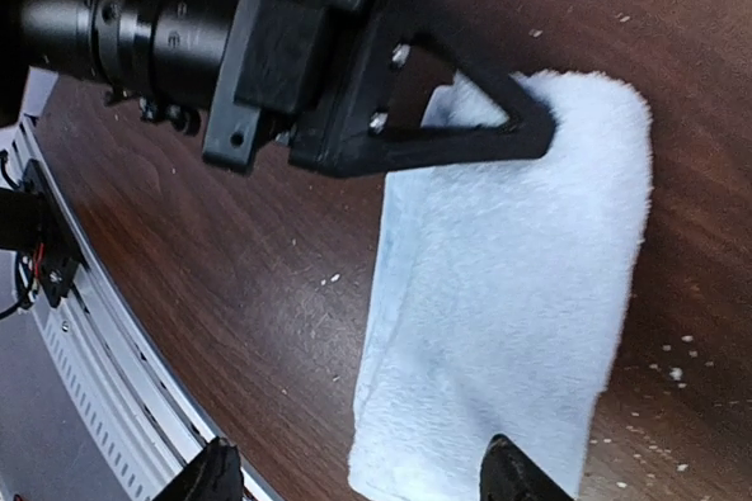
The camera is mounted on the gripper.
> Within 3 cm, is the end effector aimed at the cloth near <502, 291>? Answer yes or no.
no
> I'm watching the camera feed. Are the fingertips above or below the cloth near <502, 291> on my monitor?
Below.
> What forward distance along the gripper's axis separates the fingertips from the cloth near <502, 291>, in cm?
Roughly 6.3 cm.
